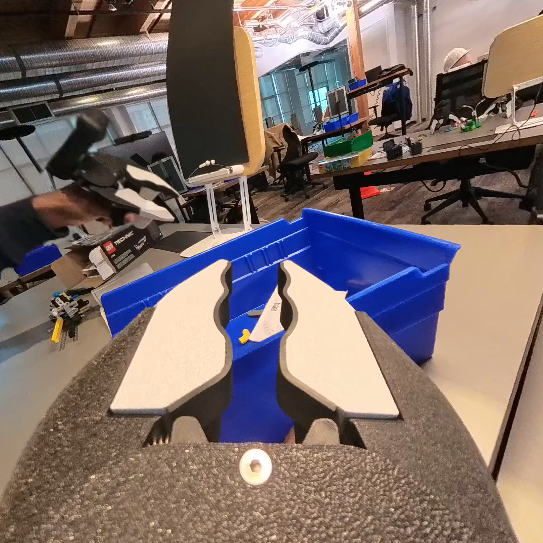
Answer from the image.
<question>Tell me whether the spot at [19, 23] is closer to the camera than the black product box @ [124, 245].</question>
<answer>No</answer>
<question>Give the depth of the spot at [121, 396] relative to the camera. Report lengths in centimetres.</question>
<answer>6.2</answer>
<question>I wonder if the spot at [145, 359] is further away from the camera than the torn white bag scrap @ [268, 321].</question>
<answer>No</answer>
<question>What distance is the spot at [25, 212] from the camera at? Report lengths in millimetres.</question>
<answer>412</answer>
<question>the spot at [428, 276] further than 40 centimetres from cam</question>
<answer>No</answer>
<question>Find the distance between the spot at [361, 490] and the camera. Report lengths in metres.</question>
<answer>0.047</answer>
